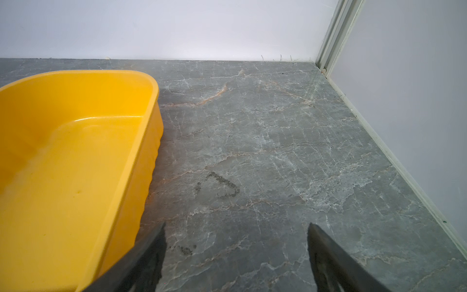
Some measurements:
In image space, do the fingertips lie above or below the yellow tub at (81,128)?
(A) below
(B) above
A
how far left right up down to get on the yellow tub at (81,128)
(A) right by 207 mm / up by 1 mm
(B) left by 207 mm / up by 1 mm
B
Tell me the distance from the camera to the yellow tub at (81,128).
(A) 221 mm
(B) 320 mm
A
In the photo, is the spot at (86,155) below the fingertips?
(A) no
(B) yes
A
